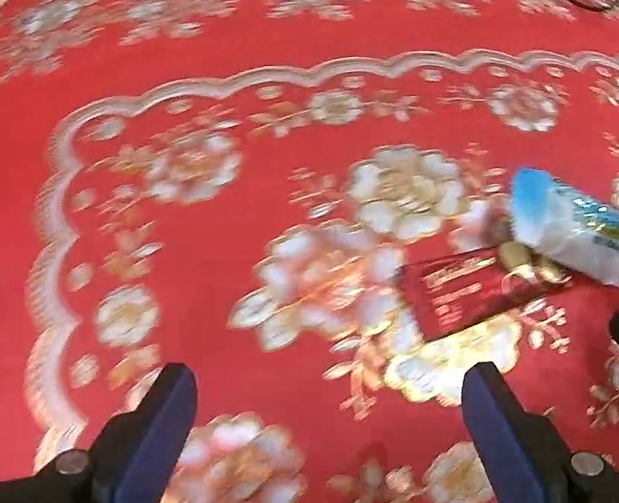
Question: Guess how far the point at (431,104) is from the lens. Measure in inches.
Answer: About 9.7 inches

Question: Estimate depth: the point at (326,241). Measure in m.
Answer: About 0.204 meters

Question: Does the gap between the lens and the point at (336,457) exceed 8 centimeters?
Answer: Yes

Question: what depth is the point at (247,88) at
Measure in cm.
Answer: About 24.8 centimeters

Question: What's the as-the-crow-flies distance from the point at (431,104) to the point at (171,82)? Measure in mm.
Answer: About 152 millimeters

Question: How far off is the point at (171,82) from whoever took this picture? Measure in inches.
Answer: About 9.9 inches

